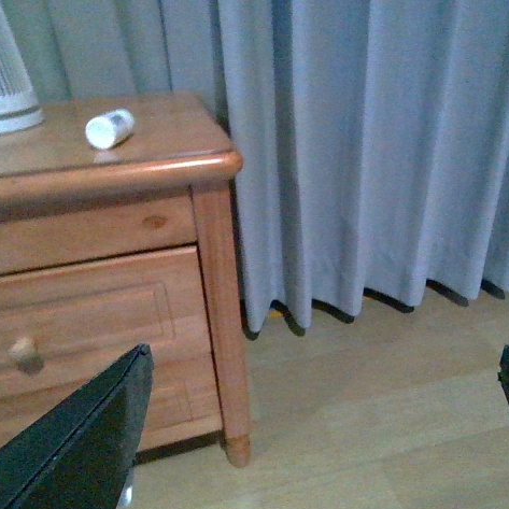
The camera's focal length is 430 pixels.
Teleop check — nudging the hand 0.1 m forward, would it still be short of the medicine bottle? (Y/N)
Y

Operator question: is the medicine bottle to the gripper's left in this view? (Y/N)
Y

